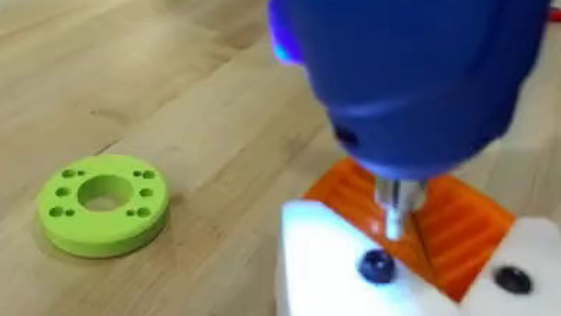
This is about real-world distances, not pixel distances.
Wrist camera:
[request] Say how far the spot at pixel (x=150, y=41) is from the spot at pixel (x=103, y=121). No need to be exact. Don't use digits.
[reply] Sixteen centimetres.
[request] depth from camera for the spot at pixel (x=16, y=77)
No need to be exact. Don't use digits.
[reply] Fifty centimetres.
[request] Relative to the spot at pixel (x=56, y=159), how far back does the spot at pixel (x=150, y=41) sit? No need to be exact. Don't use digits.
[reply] Seventeen centimetres.
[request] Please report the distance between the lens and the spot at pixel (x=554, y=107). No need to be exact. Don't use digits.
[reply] Fifty-seven centimetres.
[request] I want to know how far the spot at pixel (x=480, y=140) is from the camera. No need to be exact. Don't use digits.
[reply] Twelve centimetres.
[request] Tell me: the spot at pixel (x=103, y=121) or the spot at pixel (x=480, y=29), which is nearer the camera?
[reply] The spot at pixel (x=480, y=29).
